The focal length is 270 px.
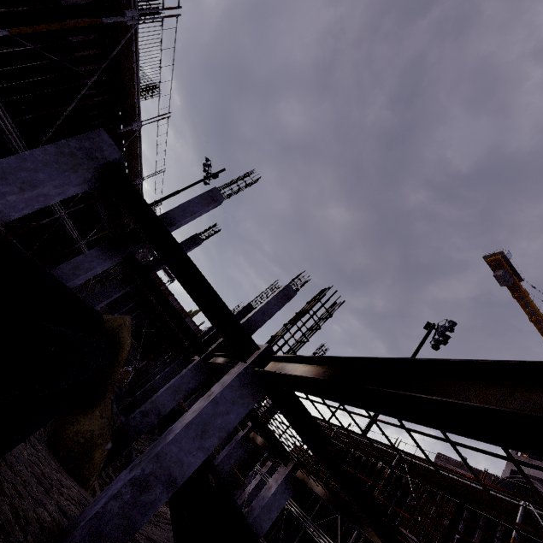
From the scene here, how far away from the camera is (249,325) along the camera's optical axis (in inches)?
406

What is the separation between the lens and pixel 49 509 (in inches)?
164

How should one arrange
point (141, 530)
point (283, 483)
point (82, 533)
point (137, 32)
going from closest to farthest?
point (82, 533)
point (141, 530)
point (137, 32)
point (283, 483)

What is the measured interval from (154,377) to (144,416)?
32.9 ft

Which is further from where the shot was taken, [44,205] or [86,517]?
[44,205]

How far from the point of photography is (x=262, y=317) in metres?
10.6

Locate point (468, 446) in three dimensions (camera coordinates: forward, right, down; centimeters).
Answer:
(225, 162, 145)

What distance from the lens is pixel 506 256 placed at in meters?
47.8

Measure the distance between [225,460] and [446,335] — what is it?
57.3ft

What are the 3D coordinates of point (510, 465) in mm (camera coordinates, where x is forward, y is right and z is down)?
(30526, 26622, 21706)

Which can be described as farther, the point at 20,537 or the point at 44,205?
the point at 44,205

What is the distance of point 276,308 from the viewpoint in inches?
431

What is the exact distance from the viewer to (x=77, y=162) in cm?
466

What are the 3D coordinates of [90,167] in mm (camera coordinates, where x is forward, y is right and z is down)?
(4723, -3132, -1797)

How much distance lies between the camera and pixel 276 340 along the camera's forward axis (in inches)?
210

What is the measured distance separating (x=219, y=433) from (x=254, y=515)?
683cm

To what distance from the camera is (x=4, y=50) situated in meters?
7.62

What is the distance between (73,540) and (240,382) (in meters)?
2.79

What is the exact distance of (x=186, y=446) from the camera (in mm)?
4221

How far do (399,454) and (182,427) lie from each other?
3.12 m

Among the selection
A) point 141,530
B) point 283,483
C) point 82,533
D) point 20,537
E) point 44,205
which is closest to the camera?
point 20,537

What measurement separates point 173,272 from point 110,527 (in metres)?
3.71

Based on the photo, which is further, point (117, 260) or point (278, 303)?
point (278, 303)
